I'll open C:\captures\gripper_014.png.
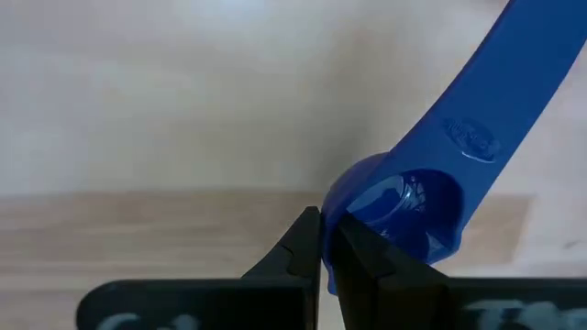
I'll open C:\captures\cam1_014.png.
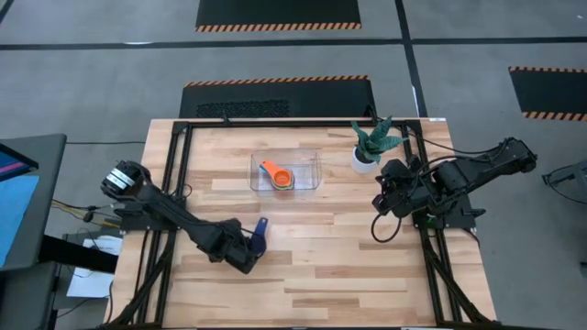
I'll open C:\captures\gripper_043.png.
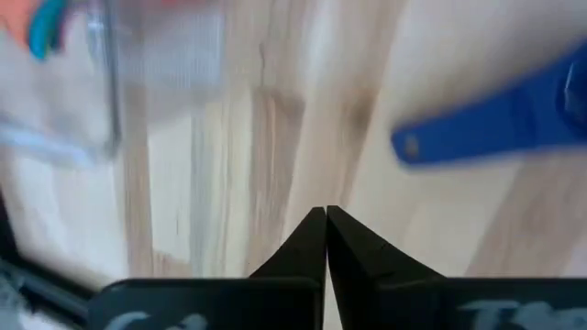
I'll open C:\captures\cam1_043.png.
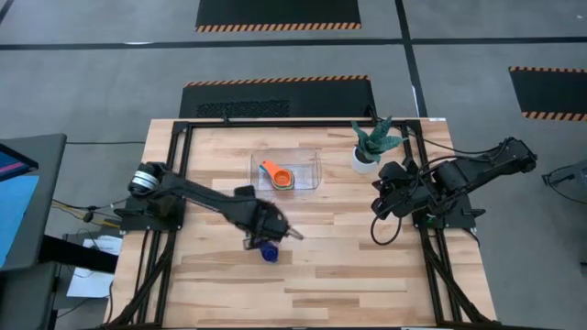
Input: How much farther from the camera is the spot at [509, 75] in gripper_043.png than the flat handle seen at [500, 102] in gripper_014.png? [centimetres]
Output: 7.0 cm.
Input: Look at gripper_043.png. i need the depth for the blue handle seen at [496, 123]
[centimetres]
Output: 14.9 cm.
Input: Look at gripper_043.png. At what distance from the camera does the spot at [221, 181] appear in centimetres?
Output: 24.2 cm.
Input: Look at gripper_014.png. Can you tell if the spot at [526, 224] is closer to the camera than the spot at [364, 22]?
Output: No.
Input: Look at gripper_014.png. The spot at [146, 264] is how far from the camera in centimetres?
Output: 12.5 cm.
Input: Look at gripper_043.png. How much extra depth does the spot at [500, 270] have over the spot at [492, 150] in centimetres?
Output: 4.0 cm.
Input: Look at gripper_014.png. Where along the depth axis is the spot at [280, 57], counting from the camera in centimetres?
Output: 11.8 cm.
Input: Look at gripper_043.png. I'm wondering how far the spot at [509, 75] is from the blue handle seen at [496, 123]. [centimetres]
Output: 2.9 cm.
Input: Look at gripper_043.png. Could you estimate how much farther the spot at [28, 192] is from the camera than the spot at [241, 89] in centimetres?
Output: 13.2 cm.
